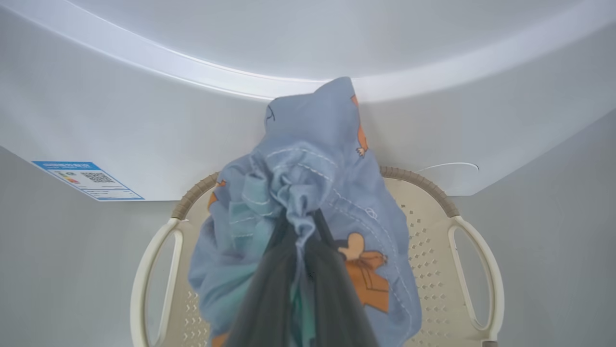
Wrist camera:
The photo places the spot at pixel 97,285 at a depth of 31.3 cm.
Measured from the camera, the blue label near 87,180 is 26.4 cm away.
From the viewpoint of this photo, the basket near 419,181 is 25.5 cm away.
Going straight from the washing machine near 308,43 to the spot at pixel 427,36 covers 8.0 cm.
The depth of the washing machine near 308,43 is 15.7 cm.
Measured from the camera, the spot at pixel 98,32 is 13.2 cm away.
